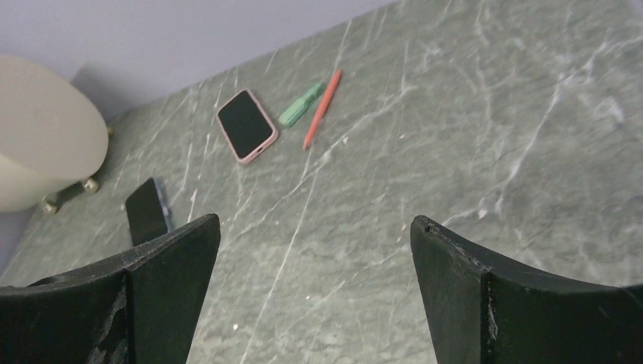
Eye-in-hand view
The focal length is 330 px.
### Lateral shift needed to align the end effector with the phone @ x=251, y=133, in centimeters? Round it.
11 cm left.

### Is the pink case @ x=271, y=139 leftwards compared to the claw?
Yep.

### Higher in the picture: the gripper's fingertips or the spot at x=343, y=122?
The spot at x=343, y=122.

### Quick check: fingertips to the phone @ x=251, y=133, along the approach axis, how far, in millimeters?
About 307 mm.

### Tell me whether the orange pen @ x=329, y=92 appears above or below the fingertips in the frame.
Above.

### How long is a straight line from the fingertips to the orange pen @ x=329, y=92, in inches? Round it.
About 15 in.

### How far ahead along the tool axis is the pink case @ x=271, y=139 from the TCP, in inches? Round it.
About 11 in.

